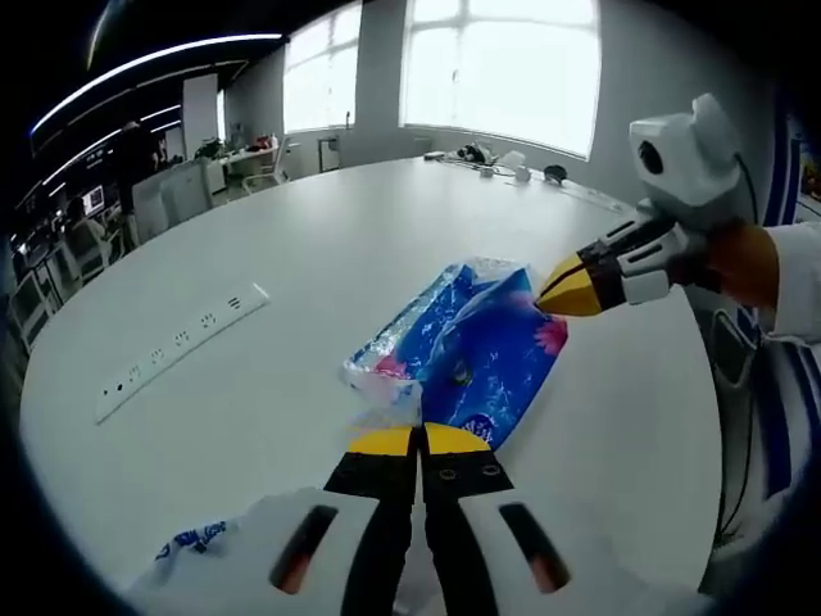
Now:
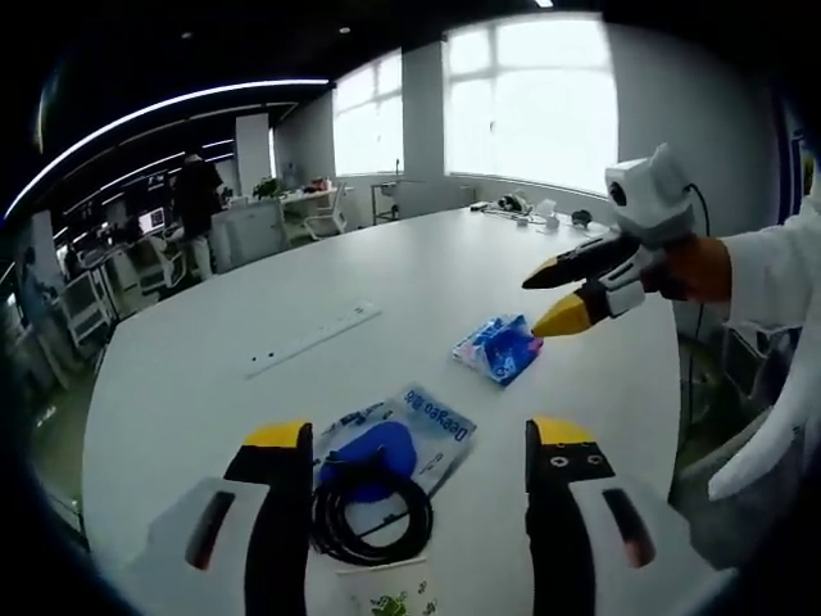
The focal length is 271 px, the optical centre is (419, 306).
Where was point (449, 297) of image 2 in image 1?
[378, 270]
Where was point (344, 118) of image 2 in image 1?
[295, 73]
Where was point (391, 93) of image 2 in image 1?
[347, 43]
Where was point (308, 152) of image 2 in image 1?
[257, 110]
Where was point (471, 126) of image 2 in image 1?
[431, 75]
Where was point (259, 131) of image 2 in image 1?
[207, 93]
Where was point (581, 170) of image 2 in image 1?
[553, 125]
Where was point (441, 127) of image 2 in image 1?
[398, 77]
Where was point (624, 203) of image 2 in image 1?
moved
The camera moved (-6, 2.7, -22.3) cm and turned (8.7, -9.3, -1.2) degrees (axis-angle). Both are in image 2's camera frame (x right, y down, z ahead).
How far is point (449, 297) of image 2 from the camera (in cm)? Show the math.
Same point in image 1: (378, 270)
Lens distortion: small
Corrected for the turn = (378, 270) rotated by (-8.7, 9.3, 1.2) degrees = (423, 311)
Shift in x = 423 - 449 = -26 px
Pixels from centre = 423 - 419 = 4 px
Depth = (focal length × move right - pixels from centre × move ahead) / shift = (271 × (-6) - 4 × (-22.3)) / (-26) = (-1626 - (-89.2)) / (-26) = -1536.8 / (-26) = 59.1 cm
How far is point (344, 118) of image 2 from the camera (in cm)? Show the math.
Same point in image 1: (295, 73)
Lens distortion: too large to triangulate
Depth ≈ 346.8 cm
